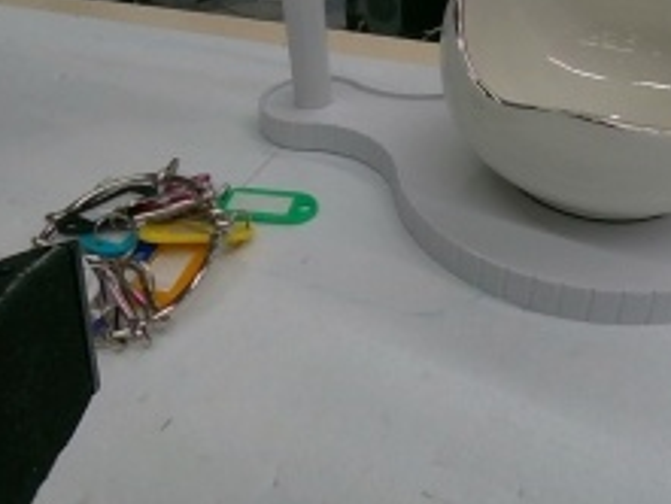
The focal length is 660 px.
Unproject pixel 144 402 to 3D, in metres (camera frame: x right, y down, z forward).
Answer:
(-0.063, 0.050, 0.219)

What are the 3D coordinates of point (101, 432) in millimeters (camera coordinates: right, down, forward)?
(-74, 57, 210)

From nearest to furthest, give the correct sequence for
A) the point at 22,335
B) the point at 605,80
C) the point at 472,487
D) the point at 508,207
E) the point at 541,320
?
the point at 22,335 < the point at 472,487 < the point at 541,320 < the point at 508,207 < the point at 605,80

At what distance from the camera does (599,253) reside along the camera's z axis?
240mm

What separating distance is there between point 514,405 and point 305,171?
15.9 cm

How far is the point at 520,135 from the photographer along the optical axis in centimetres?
22.0

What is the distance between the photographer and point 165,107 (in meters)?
0.38

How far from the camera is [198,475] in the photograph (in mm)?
197

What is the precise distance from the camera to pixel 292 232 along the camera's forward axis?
0.931 ft

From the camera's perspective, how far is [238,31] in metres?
0.51

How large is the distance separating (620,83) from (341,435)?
194 millimetres

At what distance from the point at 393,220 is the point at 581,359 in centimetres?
10.0

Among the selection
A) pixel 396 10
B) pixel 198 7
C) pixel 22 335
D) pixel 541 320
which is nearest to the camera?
pixel 22 335

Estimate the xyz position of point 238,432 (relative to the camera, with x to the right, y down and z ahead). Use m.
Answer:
(-0.031, 0.057, 0.208)

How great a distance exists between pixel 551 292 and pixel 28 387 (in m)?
0.19

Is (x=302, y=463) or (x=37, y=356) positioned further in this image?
(x=302, y=463)

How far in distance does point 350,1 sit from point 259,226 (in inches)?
57.49

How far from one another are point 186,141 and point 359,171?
3.94 inches

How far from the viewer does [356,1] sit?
1605 millimetres

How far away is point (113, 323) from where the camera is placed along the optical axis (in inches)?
9.38

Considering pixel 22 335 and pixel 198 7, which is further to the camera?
pixel 198 7

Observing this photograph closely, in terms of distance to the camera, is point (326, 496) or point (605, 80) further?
point (605, 80)

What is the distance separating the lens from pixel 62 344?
8.0cm
